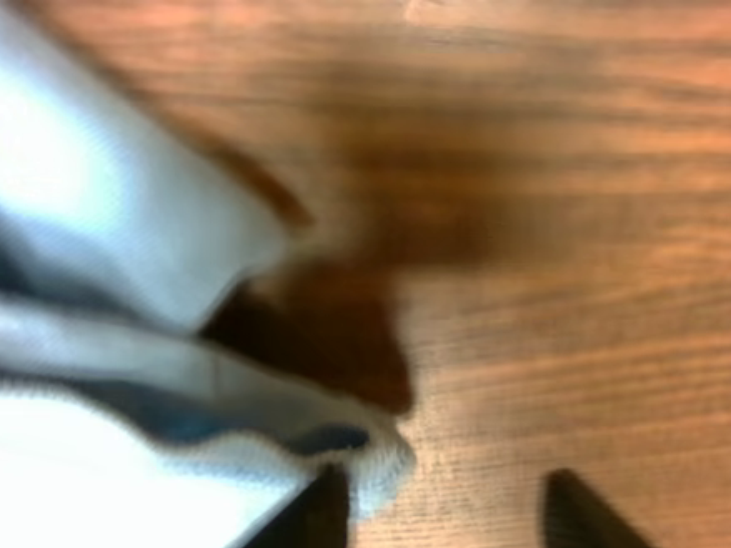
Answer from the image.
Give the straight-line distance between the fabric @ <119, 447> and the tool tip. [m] about 0.065m
